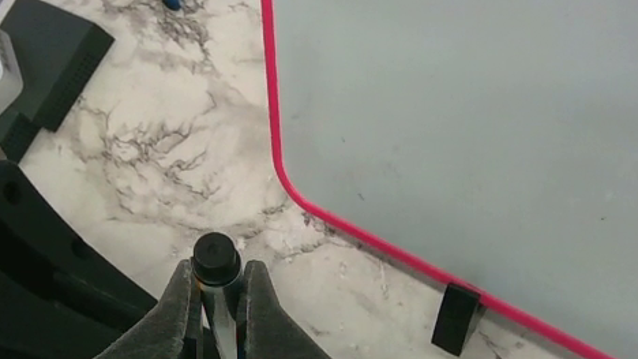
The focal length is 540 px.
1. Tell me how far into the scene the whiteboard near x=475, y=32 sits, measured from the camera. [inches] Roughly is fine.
7
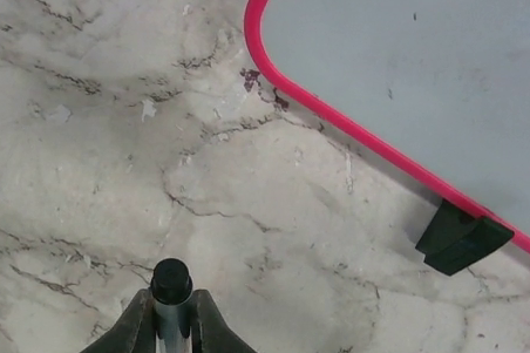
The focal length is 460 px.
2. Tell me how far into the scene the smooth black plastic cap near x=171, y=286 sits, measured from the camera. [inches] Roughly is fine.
5
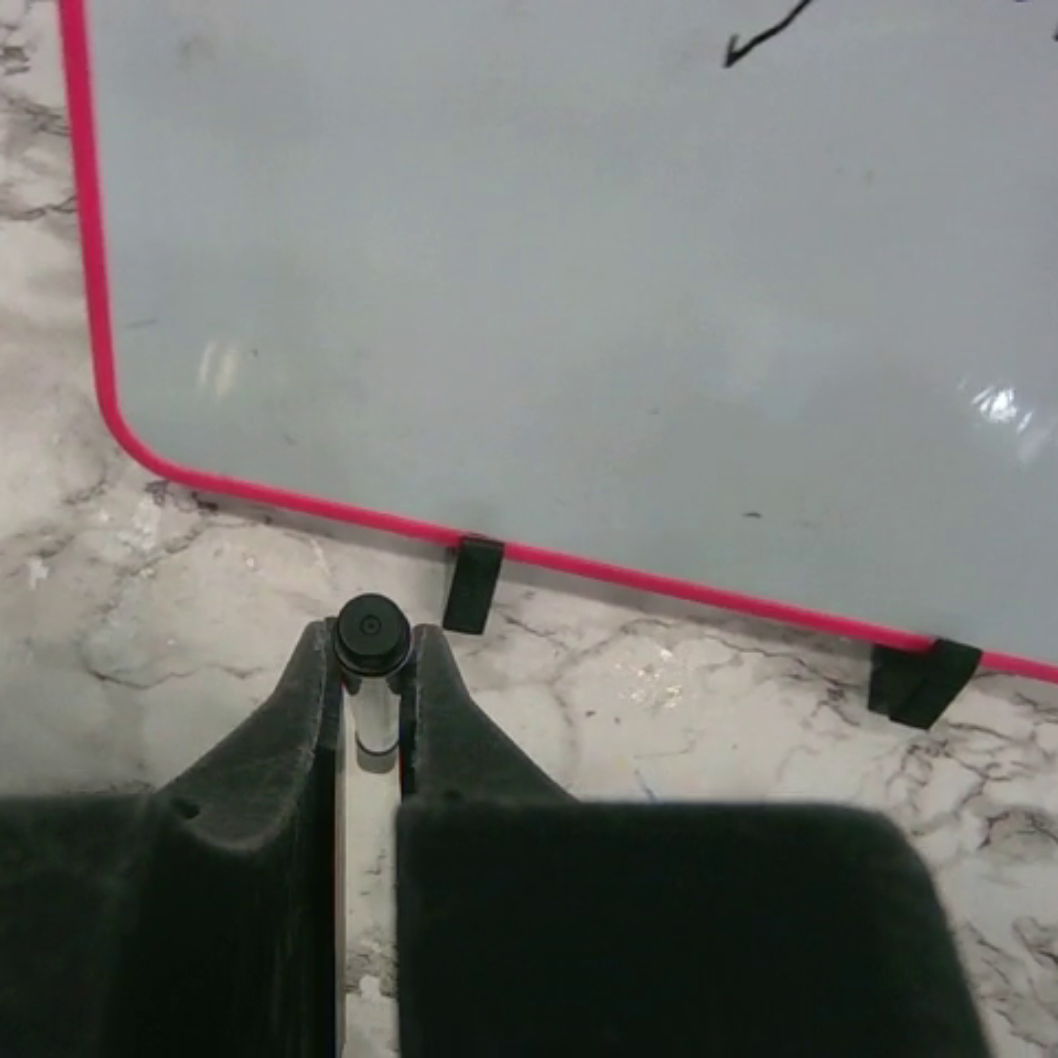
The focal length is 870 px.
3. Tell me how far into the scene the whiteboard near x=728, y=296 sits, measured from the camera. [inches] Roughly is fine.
8
